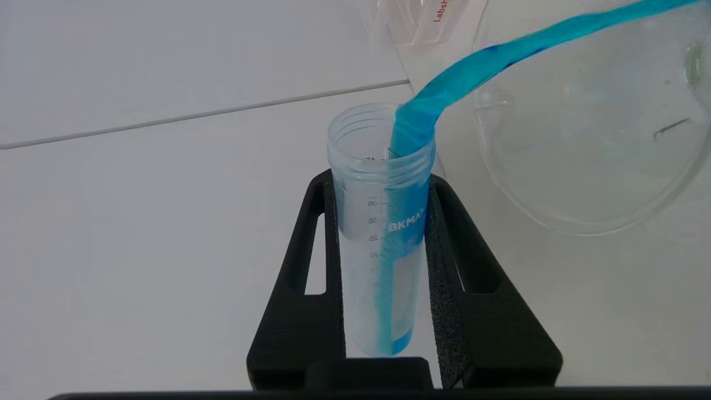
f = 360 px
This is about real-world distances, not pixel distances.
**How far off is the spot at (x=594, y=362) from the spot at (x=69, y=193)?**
Straight line: 19.0 in.

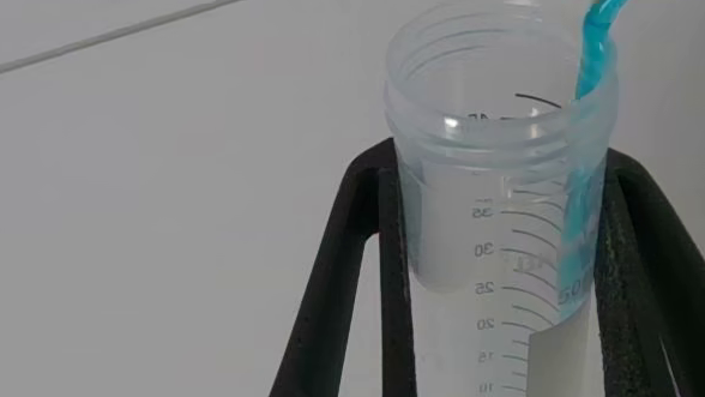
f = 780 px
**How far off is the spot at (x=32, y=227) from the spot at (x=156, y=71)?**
Straight line: 3.8 in.

